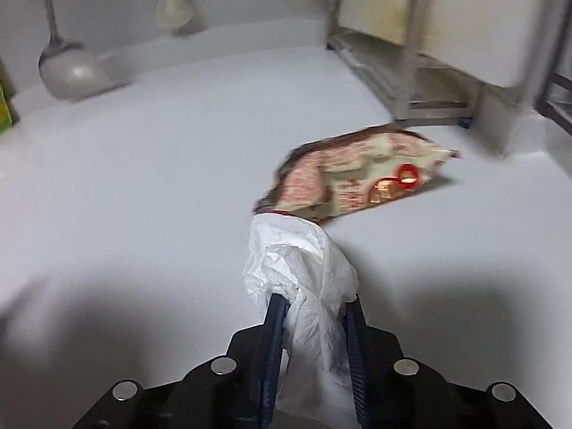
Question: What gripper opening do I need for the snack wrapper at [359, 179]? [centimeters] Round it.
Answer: 5 centimeters.

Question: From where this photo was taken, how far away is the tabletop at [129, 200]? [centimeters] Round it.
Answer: 19 centimeters.

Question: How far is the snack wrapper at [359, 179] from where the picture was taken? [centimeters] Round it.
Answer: 18 centimeters.

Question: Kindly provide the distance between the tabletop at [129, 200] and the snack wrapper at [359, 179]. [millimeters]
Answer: 153 millimeters.

